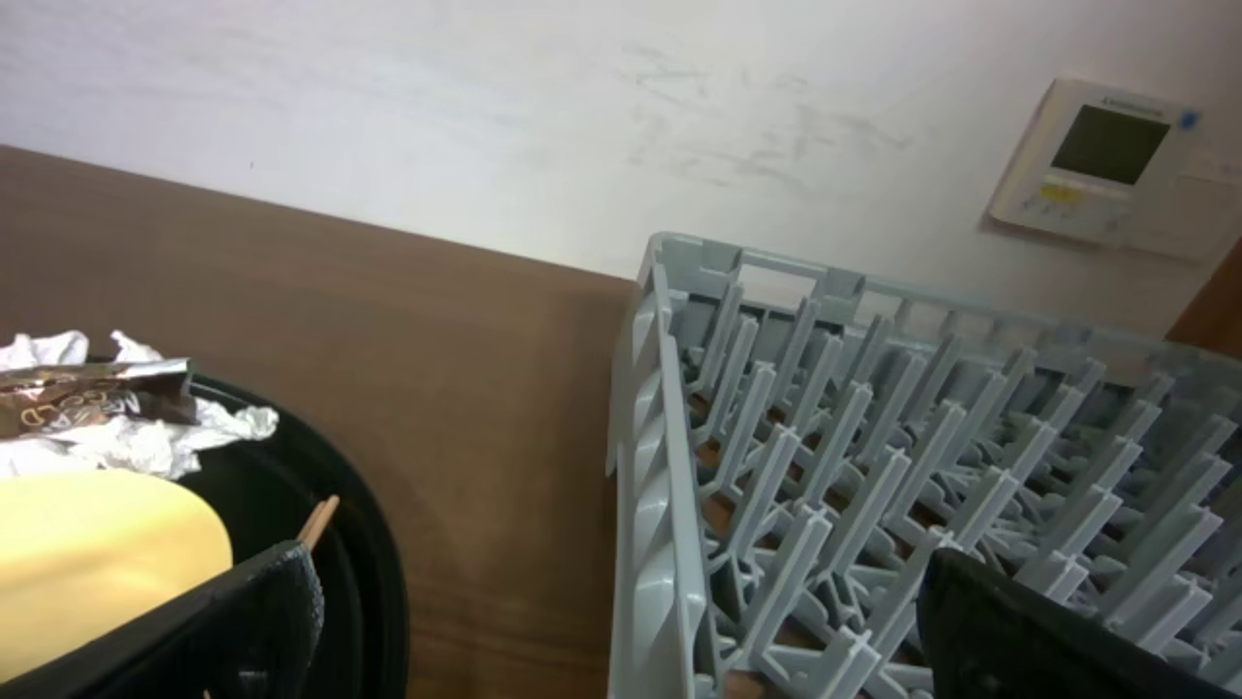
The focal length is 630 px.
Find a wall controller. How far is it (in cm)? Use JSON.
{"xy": [1111, 183], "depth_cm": 55.4}
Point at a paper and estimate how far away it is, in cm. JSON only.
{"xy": [136, 445], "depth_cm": 29.2}
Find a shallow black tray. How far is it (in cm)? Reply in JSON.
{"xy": [264, 478], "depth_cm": 30.8}
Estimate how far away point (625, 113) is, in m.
0.551
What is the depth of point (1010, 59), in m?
0.516
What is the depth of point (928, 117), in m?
0.542
